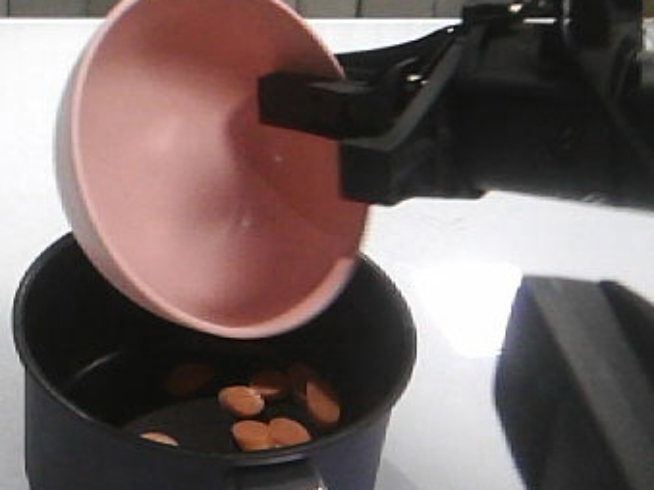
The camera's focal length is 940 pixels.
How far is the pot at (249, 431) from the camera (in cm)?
37.5
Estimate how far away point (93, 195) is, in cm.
34.8
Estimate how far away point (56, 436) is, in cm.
36.4
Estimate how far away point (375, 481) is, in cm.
40.5
